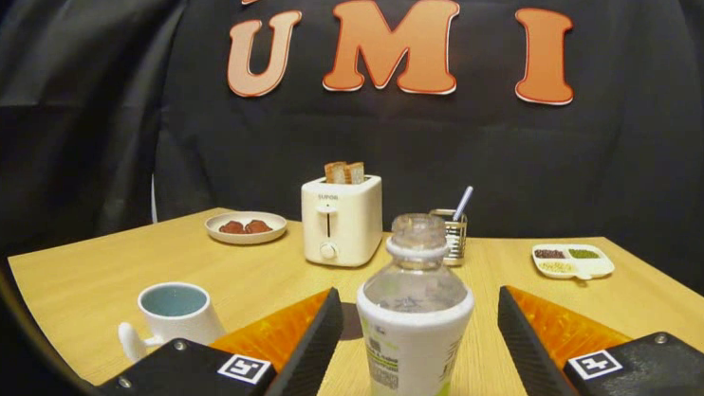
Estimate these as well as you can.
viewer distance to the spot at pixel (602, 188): 56.5 centimeters
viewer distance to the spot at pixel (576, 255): 43.9 centimeters
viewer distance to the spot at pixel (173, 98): 103.5 centimeters
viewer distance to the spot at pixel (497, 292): 38.9 centimeters
